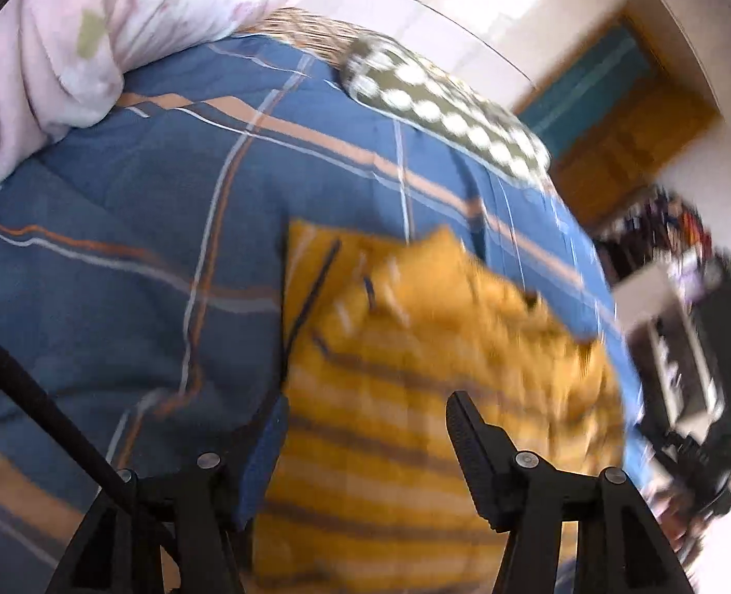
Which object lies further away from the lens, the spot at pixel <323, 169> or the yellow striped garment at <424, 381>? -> spot at pixel <323, 169>
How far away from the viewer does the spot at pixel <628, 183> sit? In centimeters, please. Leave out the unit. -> 175.2
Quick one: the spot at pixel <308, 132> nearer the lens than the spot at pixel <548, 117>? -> yes
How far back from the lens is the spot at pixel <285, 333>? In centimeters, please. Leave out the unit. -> 17.3
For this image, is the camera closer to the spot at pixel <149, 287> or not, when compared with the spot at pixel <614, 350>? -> yes
